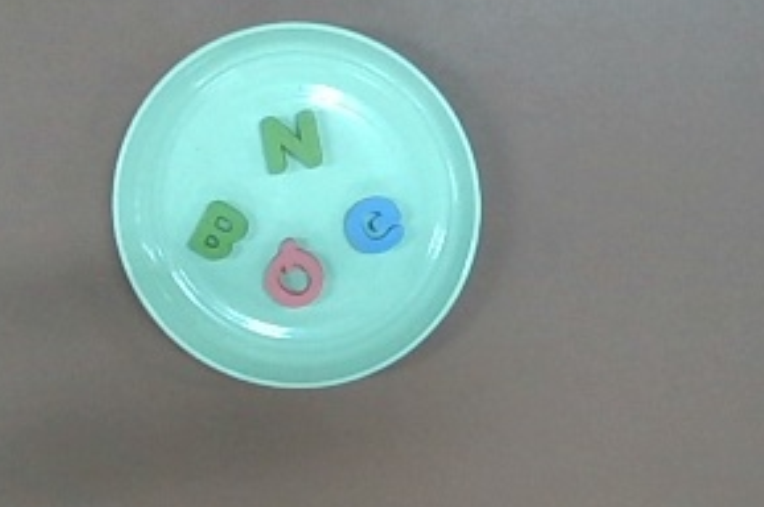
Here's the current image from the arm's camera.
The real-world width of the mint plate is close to 199 mm.
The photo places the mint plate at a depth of 568 mm.
